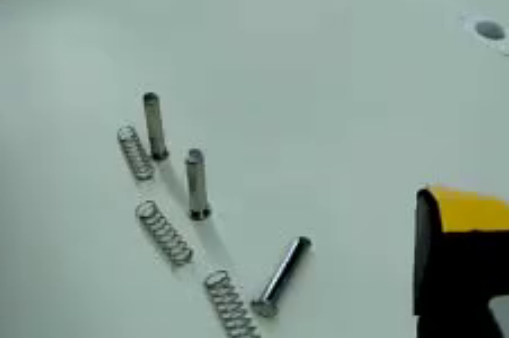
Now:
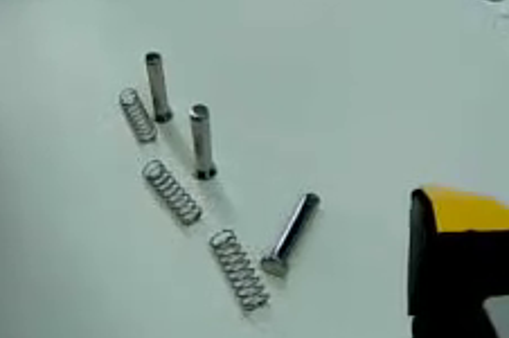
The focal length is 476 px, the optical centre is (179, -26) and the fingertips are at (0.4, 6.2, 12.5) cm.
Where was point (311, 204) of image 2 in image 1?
[303, 247]
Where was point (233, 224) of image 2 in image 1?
[226, 265]
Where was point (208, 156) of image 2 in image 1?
[202, 197]
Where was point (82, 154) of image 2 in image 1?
[78, 189]
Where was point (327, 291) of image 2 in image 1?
[319, 330]
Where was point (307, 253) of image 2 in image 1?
[298, 296]
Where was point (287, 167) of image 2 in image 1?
[280, 208]
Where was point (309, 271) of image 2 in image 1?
[300, 313]
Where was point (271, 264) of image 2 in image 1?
[261, 307]
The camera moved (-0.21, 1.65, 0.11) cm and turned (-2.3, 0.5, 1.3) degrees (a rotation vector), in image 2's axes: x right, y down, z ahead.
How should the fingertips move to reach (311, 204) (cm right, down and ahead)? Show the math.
Same point in image 1: (303, 247)
Lens distortion: too large to triangulate
Depth by eye ≈ 26.2 cm
Right of the camera ≈ 8.1 cm
Down from the camera ≈ 14.2 cm
From the fingertips = (right, down, depth) − fingertips = (8.1, 14.2, 26.2) − (0.4, 6.2, 12.5) = (7.7, 8.0, 13.7) cm
Is that point where the fingertips would close? no
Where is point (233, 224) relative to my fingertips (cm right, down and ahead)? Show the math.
Same point in image 1: (226, 265)
Lens distortion: too large to triangulate
Depth by eye ≈ 26.3 cm
Right of the camera ≈ 3.3 cm
Down from the camera ≈ 15.4 cm
From the fingertips = (right, down, depth) − fingertips = (3.3, 15.4, 26.3) − (0.4, 6.2, 12.5) = (2.9, 9.2, 13.8) cm
Is that point where the fingertips would close? no
